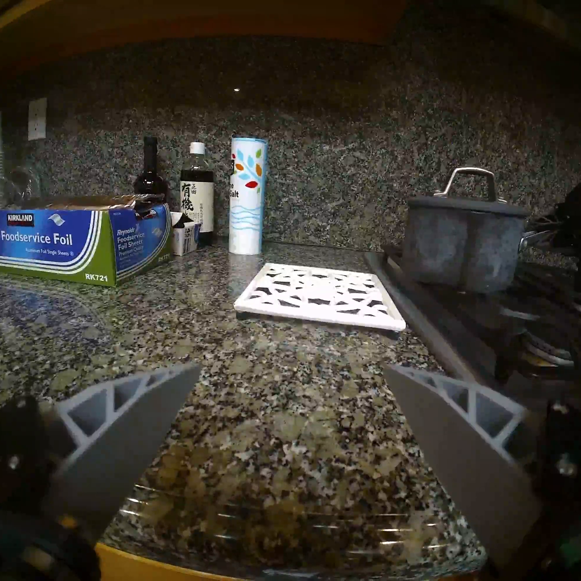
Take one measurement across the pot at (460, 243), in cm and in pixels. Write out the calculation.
Real size ≈ 13.2 cm
Edges: (408, 217), (521, 238)
Size in the image = sqrt((521 - 408)^2 + (238 - 217)^2) = 115 px
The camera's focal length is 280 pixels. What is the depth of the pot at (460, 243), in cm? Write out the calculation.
Distance from the camera = focal length * real size / size in the image = 280 * 13.2 / 115 = 32.1 cm
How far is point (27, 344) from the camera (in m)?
0.212
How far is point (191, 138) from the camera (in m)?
0.612
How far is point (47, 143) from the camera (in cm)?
61.3
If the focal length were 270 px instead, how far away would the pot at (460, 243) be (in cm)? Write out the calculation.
Distance from the camera = focal length * real size / size in the image = 270 * 13.2 / 115 = 31.0 cm
